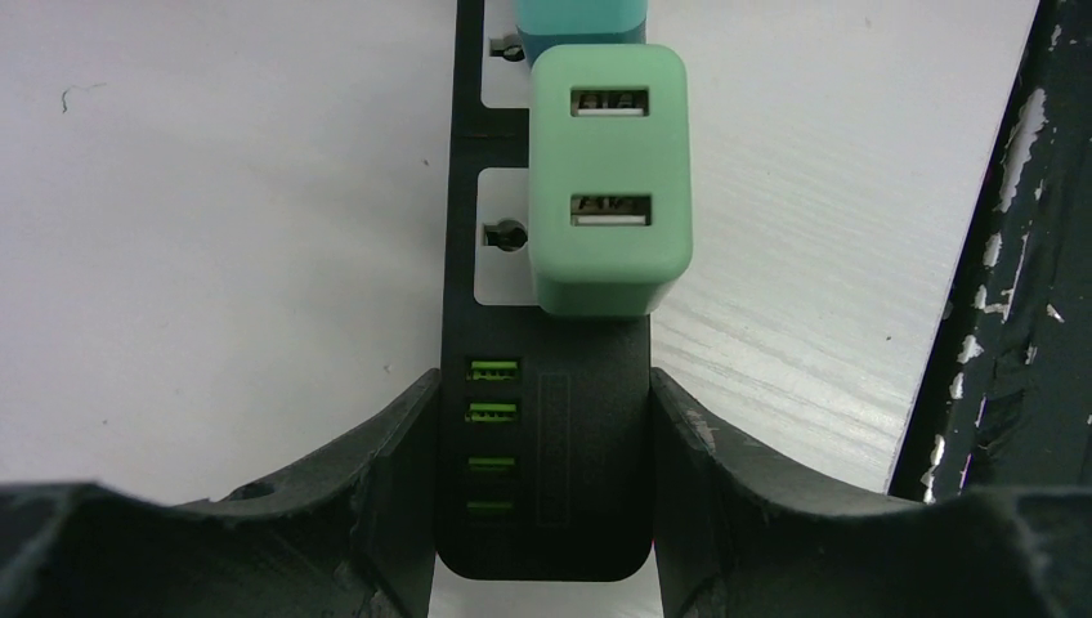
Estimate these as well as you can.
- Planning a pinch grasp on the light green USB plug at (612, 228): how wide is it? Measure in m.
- My estimate is 0.025 m.
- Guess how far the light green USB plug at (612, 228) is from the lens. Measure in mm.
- Roughly 85 mm.
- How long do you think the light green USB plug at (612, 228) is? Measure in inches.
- That's around 1.9 in.
